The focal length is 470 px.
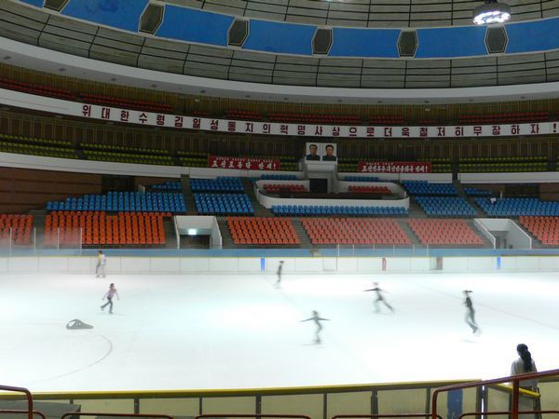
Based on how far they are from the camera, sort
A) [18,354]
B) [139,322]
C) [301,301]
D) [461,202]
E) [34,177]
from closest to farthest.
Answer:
[18,354], [139,322], [301,301], [34,177], [461,202]

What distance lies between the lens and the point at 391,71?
33625 mm

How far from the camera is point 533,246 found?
28034mm

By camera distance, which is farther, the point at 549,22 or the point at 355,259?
the point at 549,22

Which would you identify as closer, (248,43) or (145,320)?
(145,320)

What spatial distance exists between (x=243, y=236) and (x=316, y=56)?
1387 centimetres

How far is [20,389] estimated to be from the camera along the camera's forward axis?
380 centimetres

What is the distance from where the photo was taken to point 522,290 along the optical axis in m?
18.1

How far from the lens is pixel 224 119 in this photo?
110 ft

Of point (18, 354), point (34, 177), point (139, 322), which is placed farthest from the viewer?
point (34, 177)

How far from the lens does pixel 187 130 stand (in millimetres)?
34933

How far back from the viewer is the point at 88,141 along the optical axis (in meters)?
31.6

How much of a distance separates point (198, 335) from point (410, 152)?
31.2 m

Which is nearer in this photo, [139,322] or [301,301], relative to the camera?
[139,322]

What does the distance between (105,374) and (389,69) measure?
3065 cm

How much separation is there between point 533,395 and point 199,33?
28.7 m

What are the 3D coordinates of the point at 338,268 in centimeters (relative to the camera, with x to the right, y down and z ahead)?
(294, 294, 2344)

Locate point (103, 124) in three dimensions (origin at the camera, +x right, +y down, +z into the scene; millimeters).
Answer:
(-11829, -5743, 31828)

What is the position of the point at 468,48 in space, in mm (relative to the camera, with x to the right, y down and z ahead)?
(12591, -10725, 31434)

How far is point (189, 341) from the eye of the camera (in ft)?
32.6

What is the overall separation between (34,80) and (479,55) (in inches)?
1124

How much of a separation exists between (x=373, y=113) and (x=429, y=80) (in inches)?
207

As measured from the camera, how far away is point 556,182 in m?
34.2
